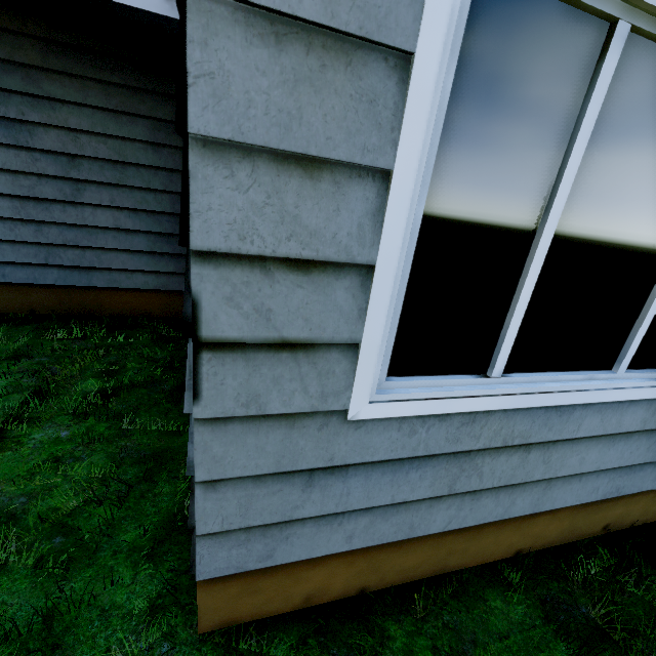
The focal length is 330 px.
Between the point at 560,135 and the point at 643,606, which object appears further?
the point at 643,606

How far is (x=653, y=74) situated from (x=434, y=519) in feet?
6.03

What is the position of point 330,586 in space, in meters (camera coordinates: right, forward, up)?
(0.01, 1.55, -1.22)

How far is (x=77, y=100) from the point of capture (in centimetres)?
344

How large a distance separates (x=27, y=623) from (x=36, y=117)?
435 centimetres

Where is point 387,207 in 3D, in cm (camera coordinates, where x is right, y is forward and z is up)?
(16, 89, 33)

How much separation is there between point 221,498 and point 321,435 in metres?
0.41

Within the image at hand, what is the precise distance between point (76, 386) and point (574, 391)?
3712mm

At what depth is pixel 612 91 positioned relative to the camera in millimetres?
1011

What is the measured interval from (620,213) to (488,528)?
5.23ft

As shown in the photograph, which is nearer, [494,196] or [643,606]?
[494,196]

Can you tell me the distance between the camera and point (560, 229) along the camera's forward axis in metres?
1.16

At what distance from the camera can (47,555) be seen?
5.50 feet

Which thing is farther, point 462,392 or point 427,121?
point 462,392

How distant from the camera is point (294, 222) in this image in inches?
33.3

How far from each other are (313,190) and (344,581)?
5.68 ft

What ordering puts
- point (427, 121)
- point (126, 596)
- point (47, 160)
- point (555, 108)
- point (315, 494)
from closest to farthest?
point (427, 121) → point (555, 108) → point (315, 494) → point (126, 596) → point (47, 160)

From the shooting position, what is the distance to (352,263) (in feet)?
3.10

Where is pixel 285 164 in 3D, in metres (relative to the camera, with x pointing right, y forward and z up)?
(-0.10, 0.80, 0.40)

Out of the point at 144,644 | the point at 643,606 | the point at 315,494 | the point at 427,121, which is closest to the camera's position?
the point at 427,121

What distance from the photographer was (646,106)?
1.06 metres

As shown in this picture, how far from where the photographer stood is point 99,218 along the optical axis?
3.89 meters

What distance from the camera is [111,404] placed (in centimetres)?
282
